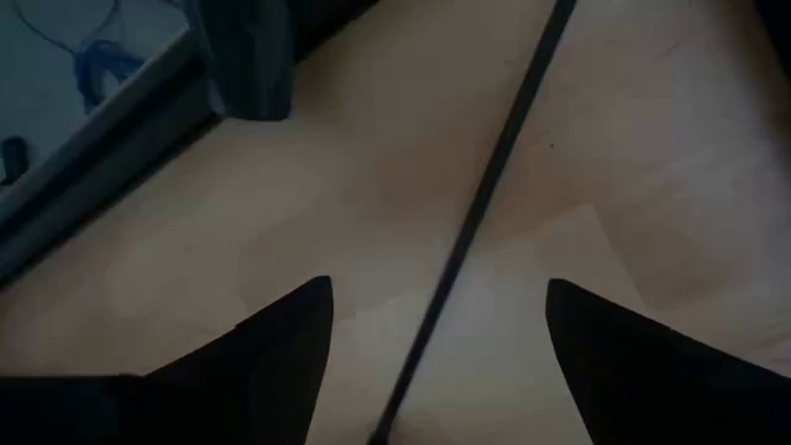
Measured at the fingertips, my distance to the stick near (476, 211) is 4cm.
